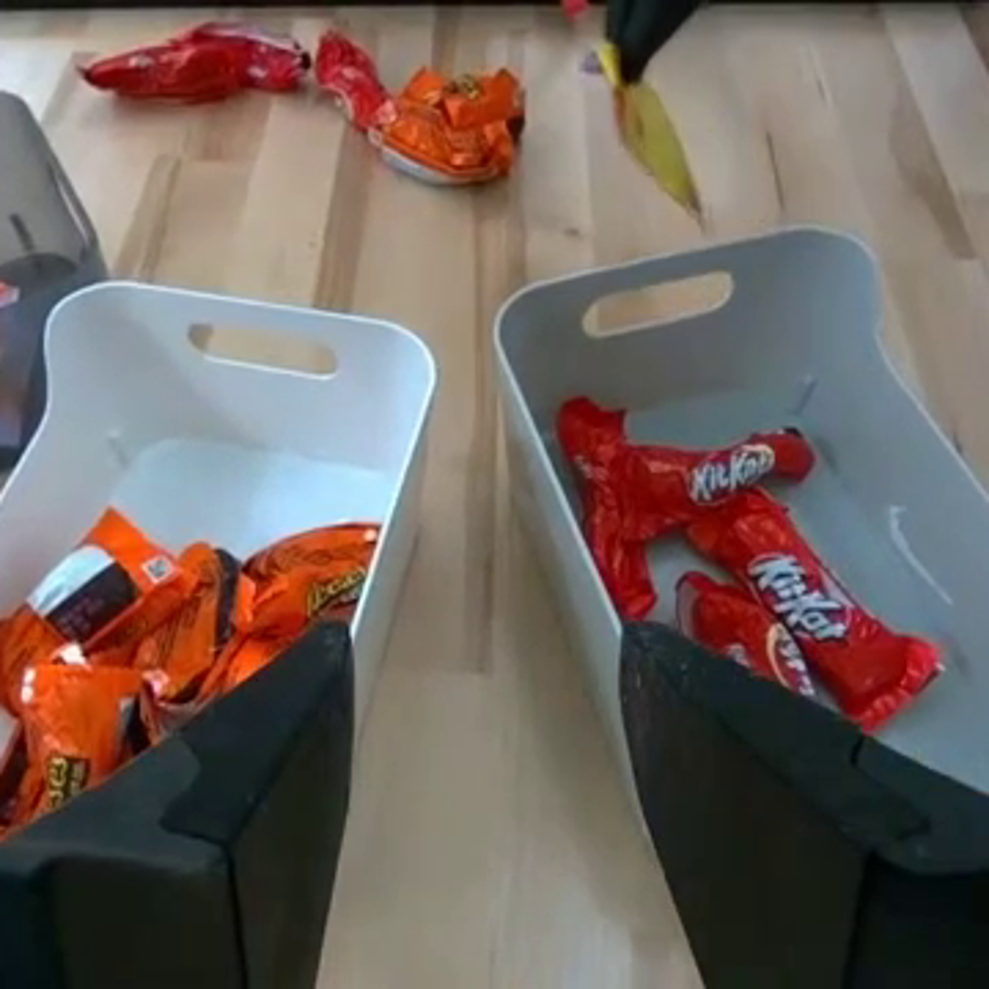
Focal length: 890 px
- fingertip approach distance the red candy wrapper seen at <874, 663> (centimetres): 16
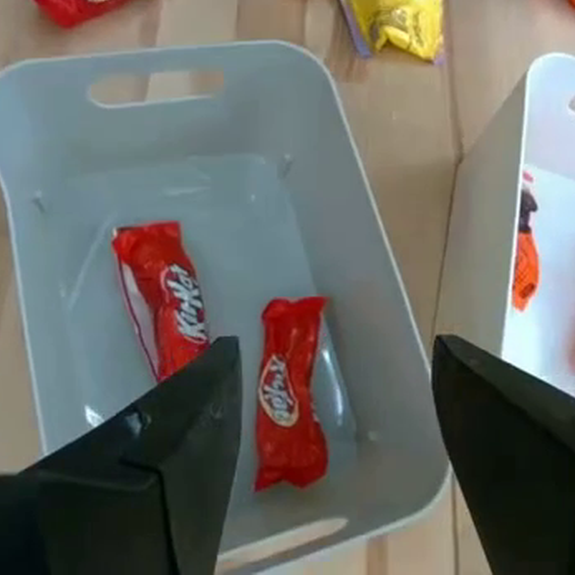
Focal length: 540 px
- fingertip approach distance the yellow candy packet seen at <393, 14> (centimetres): 27
